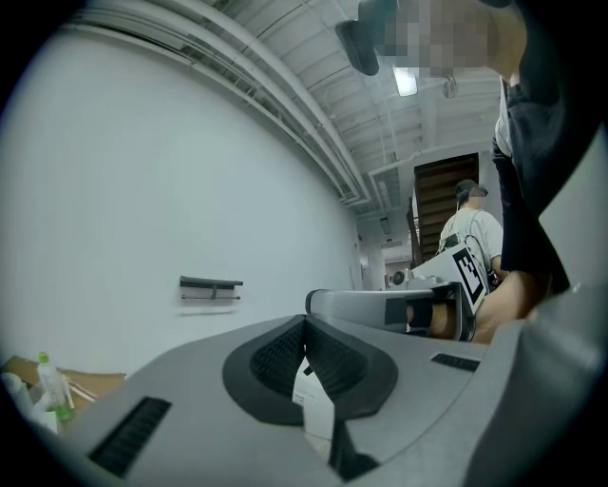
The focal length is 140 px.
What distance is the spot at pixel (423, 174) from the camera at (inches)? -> 70.3 inches
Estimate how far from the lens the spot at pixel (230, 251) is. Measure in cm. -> 75.6 centimetres
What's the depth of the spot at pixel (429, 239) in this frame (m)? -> 2.486 metres
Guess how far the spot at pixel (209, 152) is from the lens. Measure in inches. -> 27.9 inches
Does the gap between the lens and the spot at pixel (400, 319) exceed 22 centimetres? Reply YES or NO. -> NO
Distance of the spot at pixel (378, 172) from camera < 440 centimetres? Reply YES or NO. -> YES
